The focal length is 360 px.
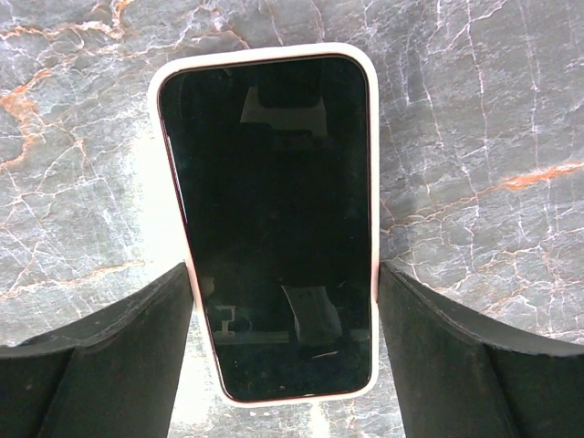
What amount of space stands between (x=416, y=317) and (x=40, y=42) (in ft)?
0.49

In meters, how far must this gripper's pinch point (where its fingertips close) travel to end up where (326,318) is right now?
0.03

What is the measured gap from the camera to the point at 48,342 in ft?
0.23

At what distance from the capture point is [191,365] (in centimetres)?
17.2

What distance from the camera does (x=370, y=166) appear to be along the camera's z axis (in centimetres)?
12.8

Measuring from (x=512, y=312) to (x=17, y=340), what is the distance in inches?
9.10

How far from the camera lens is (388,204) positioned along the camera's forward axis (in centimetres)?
14.4

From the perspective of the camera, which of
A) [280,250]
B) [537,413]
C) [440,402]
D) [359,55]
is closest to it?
[537,413]

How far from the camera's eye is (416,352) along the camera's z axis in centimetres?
10.0

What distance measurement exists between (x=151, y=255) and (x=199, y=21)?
9.1 centimetres

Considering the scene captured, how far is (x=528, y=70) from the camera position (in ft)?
0.41

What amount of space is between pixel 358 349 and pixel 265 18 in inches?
5.36

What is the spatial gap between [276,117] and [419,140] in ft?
0.18

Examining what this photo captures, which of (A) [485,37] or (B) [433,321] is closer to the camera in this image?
(B) [433,321]

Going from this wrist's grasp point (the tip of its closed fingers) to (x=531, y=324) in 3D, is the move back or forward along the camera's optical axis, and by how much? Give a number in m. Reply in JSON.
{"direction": "forward", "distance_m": 0.020}

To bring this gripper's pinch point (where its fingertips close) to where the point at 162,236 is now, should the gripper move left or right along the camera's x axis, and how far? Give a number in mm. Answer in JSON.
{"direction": "left", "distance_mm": 50}

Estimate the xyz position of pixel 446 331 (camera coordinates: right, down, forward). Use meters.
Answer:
(0.036, 0.026, 0.081)

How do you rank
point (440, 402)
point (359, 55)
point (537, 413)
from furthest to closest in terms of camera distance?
1. point (359, 55)
2. point (440, 402)
3. point (537, 413)

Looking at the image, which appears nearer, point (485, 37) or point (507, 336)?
point (507, 336)

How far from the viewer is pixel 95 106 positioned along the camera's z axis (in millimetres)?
126

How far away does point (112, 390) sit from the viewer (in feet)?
0.25

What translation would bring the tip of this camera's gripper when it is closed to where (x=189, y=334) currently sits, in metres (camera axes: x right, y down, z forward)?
(-0.045, 0.033, 0.016)

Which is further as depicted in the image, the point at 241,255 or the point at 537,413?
the point at 241,255

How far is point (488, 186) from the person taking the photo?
14.2 centimetres

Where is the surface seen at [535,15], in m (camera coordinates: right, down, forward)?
(0.083, -0.069, 0.119)

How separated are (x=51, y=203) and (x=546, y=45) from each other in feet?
0.63

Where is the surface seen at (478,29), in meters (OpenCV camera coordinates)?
(0.064, -0.065, 0.120)
